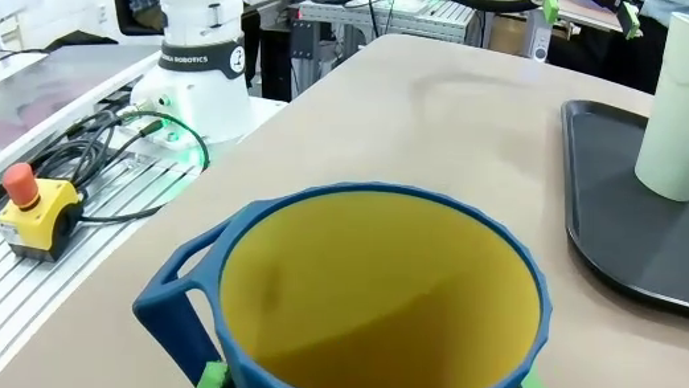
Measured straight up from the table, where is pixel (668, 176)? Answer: 23 mm.
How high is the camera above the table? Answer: 191 mm.
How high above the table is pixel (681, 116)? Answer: 80 mm.
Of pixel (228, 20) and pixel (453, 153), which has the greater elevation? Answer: Pixel (228, 20).
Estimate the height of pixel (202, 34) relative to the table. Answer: 37 mm.
